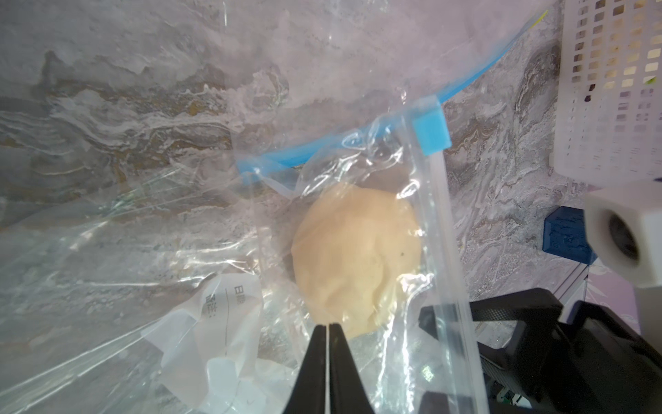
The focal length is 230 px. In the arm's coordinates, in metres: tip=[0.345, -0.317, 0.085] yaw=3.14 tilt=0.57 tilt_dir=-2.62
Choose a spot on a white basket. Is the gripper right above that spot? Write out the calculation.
White basket: at (591, 157)
Spot straight below the gripper: (277, 264)
Error right in the picture ≈ 0.366 m
Error up in the picture ≈ 0.061 m
Picture right, in the arm's axes = (cos(yaw), sin(yaw)) = (cos(3.14), sin(3.14)) = (-1.000, 0.002)
Picture up, in the arm's axes = (-sin(yaw), cos(yaw)) = (-0.002, -1.000)
Move = error right × picture right + error up × picture up = 0.366 × (-1.000, 0.002) + 0.061 × (-0.002, -1.000) = (-0.366, -0.060) m
Goal = tip + move = (0.345, -0.317) + (-0.366, -0.060) = (-0.021, -0.377) m
Distance to move = √((-0.366)² + (-0.060)²) = 0.371 m
Lined up (within 0.02 m)? 0.371 ≥ 0.02, so no
